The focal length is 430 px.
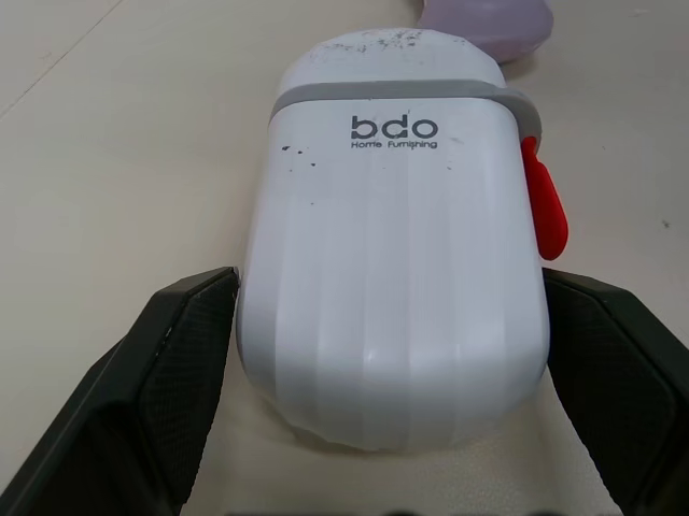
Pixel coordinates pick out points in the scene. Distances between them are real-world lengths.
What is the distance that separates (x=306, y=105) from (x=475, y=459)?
86 millimetres

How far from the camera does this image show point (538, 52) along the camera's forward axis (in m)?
0.165

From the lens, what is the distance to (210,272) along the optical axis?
0.094 metres

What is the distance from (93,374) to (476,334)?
60mm

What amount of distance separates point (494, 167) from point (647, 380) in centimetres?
4.9

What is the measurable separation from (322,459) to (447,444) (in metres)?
0.026

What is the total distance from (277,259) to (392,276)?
2.2cm

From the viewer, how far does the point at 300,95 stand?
0.340 feet

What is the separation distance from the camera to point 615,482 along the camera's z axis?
0.224ft

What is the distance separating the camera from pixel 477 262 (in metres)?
0.079

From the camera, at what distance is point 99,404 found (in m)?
0.056

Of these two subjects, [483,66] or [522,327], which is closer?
[522,327]

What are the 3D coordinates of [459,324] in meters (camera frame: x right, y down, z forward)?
(0.019, 0.011, 0.073)

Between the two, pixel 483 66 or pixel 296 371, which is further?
pixel 483 66

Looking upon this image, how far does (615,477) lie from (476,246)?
4.4cm

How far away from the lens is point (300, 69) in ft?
0.364

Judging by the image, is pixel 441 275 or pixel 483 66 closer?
pixel 441 275

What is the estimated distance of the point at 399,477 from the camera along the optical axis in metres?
0.084

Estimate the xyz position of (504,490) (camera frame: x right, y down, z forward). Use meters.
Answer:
(0.031, 0.045, 0.081)

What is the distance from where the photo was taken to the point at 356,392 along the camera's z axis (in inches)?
2.81

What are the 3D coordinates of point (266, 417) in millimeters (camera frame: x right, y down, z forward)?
(-17, 34, 90)
